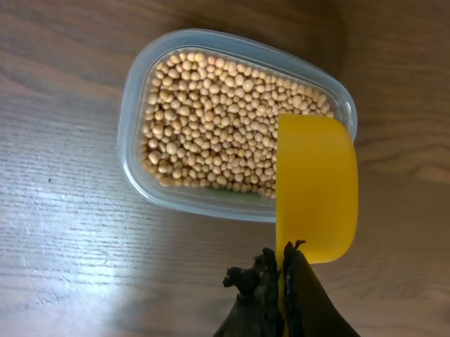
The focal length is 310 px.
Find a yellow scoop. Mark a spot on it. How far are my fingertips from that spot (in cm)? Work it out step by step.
Where the fingertips would meet: at (270, 278), depth ≈ 9.5 cm
Yellow scoop: at (316, 164), depth ≈ 11.5 cm
Forward = object depth - fingertip depth = 11.5 - 9.5 = 2.0 cm
Right of the fingertips ≈ 1.7 cm
Down from the fingertips ≈ -3.6 cm
Total distance = √(forward² + right² + down²) = √(2.0² + 1.7² + (-3.6)²) = 4.5 cm
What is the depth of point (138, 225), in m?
0.280
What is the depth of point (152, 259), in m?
0.296
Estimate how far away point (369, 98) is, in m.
0.308
